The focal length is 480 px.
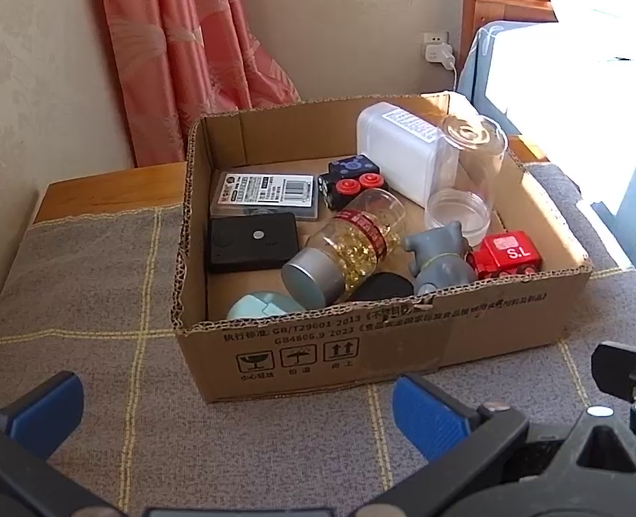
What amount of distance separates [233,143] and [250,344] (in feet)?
0.802

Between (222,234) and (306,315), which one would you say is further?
(222,234)

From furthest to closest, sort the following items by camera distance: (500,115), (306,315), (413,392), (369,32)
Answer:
(369,32), (500,115), (306,315), (413,392)

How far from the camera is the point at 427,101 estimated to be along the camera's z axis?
44.4cm

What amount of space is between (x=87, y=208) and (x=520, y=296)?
39.7cm

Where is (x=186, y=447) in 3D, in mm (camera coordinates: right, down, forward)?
(-77, 115, 269)

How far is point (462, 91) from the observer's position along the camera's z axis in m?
1.315

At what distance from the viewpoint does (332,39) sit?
1.376 meters

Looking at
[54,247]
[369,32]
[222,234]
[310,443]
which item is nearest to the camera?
[310,443]

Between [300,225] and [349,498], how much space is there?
0.217 meters

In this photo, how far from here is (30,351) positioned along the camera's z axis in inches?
12.02

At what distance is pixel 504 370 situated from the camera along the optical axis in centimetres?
30.6

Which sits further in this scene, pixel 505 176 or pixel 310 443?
pixel 505 176

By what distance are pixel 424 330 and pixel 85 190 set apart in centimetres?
37.7

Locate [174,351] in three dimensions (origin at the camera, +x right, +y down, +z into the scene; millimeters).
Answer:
(-98, 64, 319)

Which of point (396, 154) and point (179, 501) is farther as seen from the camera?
point (396, 154)

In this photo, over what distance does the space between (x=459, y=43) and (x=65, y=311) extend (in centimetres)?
149.2

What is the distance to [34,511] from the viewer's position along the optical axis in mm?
56

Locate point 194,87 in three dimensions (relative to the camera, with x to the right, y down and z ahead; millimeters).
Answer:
(-222, -321, 845)

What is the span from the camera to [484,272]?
316 mm

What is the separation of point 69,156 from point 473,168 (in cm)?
51.5

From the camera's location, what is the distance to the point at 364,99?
431 millimetres

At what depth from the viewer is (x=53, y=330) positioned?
0.322 m
